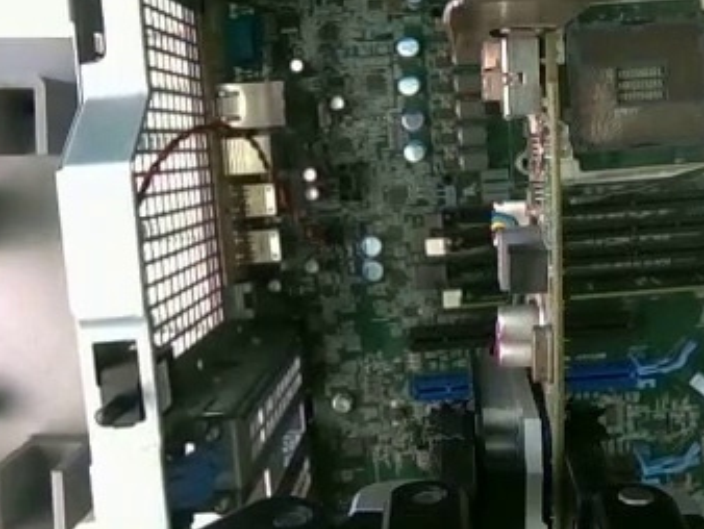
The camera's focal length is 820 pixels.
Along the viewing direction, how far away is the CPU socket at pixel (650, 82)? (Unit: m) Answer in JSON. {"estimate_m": 0.308}
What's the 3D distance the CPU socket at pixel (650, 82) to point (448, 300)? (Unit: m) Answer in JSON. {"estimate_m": 0.118}
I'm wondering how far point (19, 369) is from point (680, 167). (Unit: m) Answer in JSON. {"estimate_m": 0.290}
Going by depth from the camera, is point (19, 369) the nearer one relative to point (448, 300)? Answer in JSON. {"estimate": false}
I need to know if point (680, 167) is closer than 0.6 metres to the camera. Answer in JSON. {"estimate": true}
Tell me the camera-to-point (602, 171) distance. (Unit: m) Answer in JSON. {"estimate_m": 0.316}
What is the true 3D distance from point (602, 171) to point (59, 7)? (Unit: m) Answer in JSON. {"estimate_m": 0.206}
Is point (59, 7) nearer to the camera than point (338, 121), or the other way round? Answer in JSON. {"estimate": "point (59, 7)"}
